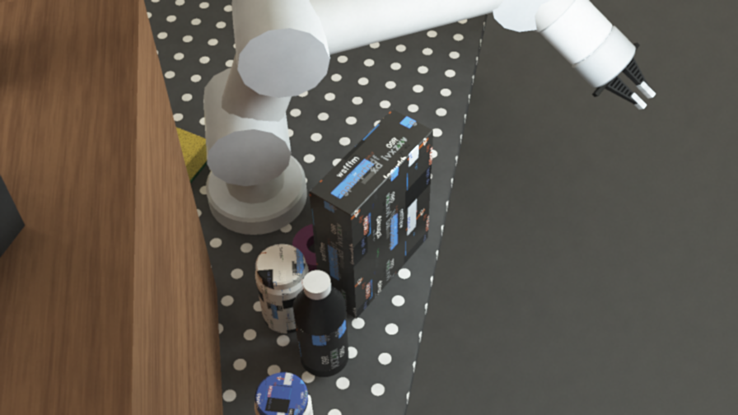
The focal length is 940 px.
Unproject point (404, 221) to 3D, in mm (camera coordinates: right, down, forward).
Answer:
(43, 18, 1168)

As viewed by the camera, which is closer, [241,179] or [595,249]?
[241,179]

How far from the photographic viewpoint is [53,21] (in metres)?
0.813

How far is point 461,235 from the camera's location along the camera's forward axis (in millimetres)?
2241

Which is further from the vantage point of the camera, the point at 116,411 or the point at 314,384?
the point at 314,384

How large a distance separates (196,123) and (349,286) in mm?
419

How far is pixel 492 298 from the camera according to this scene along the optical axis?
212.8 cm

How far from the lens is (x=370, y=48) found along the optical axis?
4.957ft

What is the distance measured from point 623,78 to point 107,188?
6.888 ft

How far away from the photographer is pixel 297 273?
1102mm

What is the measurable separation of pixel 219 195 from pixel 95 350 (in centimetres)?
67.9

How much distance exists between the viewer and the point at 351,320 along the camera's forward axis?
3.906 ft

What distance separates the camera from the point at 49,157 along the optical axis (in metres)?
0.713

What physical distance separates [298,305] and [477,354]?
3.442ft

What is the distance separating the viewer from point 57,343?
24.05 inches

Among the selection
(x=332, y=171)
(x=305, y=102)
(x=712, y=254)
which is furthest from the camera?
(x=712, y=254)

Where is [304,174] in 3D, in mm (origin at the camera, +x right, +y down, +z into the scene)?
(-89, -45, 1303)
